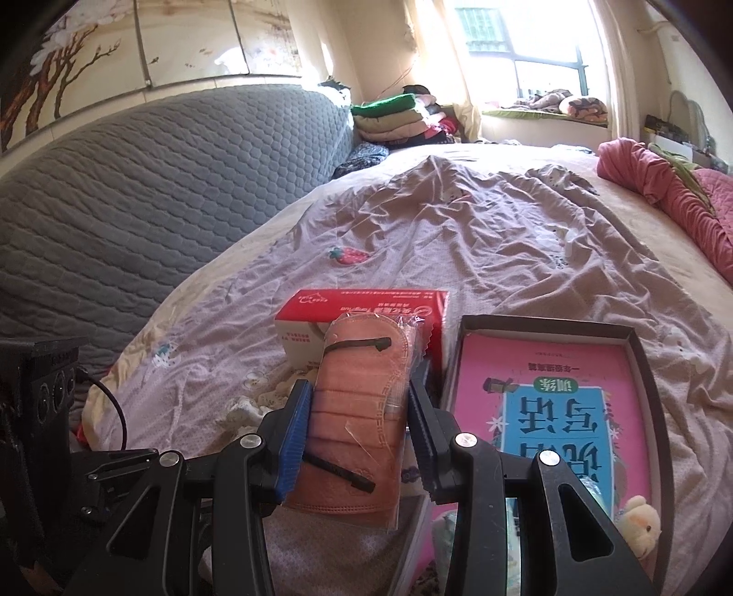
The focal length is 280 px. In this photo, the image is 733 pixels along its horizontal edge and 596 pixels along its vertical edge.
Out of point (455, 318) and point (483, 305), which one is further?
point (483, 305)

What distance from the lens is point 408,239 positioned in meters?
0.53

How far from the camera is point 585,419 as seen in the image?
0.19 meters

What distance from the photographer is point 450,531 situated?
127 mm

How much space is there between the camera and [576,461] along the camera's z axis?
16.5 cm

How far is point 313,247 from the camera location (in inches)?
23.19

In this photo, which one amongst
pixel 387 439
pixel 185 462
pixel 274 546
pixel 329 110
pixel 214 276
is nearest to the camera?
pixel 185 462

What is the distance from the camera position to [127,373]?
383 millimetres

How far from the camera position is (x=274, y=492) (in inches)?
2.47

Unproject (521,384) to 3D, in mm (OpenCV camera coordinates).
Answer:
(159, 70, 243)

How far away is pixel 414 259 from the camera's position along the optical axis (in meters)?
0.46

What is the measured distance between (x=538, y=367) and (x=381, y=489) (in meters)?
0.24

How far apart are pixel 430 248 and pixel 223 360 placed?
0.39m

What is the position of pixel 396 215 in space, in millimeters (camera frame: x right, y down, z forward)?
(81, -226, 617)

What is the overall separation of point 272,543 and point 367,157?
154.8 centimetres

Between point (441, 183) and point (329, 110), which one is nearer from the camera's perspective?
point (441, 183)

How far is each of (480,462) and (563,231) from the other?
0.56 meters
